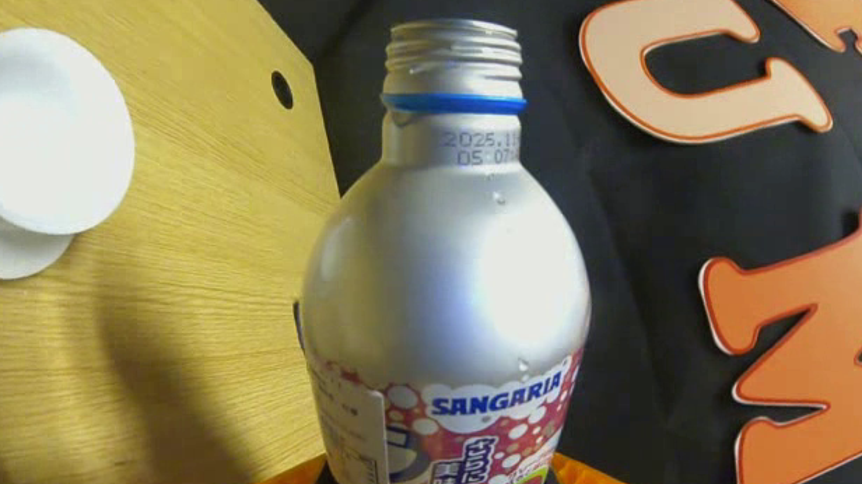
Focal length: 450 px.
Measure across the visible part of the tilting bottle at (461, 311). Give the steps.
Actual size ≈ 5.8 cm
Edge pixels: (307, 267), (584, 347)
Apparent size = sqrt((584 - 307)^2 + (347 - 267)^2) = 288 px
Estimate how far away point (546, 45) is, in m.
0.506
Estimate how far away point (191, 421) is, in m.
0.229
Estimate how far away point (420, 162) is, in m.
0.083
